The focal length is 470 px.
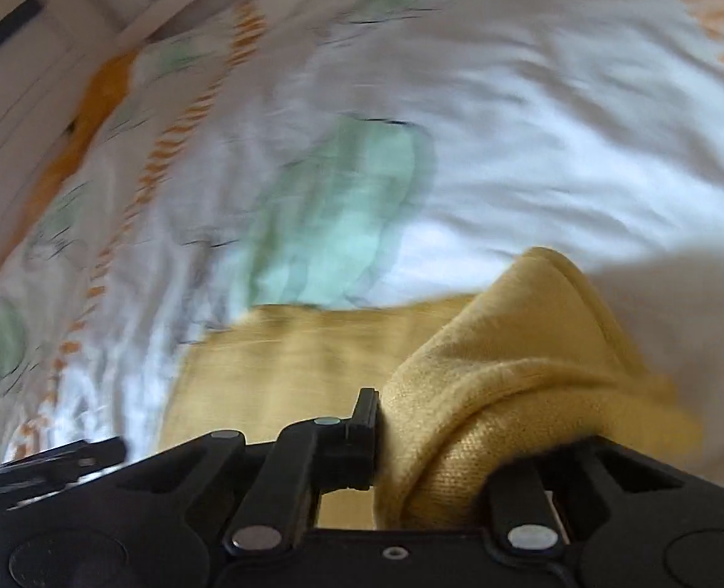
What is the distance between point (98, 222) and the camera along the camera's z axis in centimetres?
72.3

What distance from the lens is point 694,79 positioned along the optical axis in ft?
0.85

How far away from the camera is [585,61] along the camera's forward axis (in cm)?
33.4

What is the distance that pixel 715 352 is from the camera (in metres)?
0.17

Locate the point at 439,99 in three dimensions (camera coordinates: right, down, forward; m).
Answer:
(0.070, -0.182, 0.407)

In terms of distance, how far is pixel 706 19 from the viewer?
0.28 metres

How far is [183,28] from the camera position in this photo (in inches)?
42.56

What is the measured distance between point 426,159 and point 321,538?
0.34 metres

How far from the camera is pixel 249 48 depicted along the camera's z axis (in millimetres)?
903

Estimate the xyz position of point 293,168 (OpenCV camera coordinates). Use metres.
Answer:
(-0.076, -0.138, 0.498)

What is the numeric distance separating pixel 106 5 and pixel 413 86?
1.19 metres

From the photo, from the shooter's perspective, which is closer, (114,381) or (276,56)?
(114,381)

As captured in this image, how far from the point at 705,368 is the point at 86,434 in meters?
0.54

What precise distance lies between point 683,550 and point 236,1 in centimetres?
129.1

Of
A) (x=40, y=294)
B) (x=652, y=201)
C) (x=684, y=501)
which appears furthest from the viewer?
(x=40, y=294)

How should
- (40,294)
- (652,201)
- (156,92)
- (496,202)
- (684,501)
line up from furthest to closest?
(156,92) → (40,294) → (496,202) → (652,201) → (684,501)

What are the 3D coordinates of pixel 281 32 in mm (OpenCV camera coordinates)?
(-173, -536, 846)

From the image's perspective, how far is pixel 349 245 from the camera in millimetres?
359

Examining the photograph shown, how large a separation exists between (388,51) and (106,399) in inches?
20.56

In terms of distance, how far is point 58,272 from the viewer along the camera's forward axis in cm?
67.9

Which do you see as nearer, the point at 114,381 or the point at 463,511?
the point at 463,511

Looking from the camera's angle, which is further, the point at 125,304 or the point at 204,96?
the point at 204,96

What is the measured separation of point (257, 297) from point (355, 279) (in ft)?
0.36
